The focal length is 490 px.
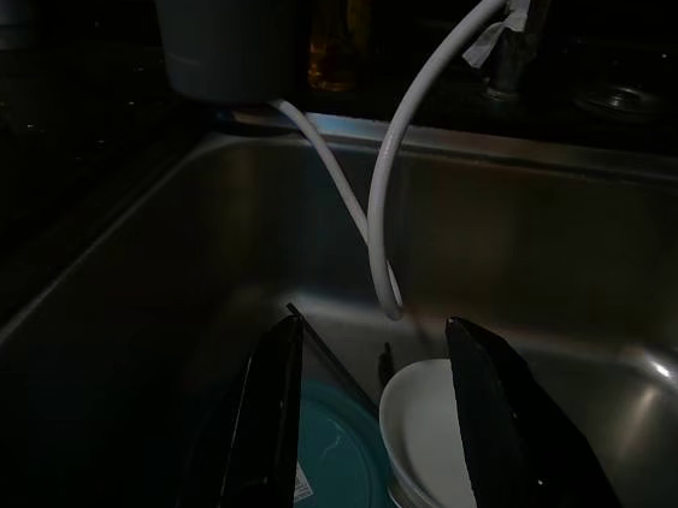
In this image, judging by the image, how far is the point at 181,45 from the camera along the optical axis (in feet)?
1.30

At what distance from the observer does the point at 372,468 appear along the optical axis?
15.11 inches

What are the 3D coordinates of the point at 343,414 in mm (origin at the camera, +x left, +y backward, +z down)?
(-4, -427, 142)

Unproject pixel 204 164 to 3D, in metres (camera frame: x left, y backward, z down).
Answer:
(0.114, -0.411, -0.076)

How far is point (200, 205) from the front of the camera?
0.41 m

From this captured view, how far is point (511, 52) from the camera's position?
1.363ft

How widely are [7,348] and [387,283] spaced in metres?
0.22

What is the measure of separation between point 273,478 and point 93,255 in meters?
0.27

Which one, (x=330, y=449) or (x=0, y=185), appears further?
(x=330, y=449)

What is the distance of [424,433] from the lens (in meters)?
0.40

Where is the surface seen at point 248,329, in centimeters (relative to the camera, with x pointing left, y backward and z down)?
(9.2, -49.4, 7.6)

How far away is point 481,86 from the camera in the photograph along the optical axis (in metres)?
0.47

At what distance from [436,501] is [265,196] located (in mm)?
291

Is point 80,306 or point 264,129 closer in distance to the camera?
point 80,306

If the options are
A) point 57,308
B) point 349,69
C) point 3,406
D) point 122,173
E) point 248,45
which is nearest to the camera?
point 3,406

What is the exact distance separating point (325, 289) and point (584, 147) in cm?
28.3

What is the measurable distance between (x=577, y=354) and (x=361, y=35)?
379 millimetres

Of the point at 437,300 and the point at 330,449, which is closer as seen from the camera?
the point at 330,449

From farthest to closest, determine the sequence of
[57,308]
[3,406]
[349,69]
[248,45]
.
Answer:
[349,69], [248,45], [57,308], [3,406]

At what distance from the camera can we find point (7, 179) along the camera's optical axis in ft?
0.93

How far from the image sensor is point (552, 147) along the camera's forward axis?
1.385 ft

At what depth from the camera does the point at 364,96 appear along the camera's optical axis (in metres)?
0.45

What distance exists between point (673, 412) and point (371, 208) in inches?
14.32
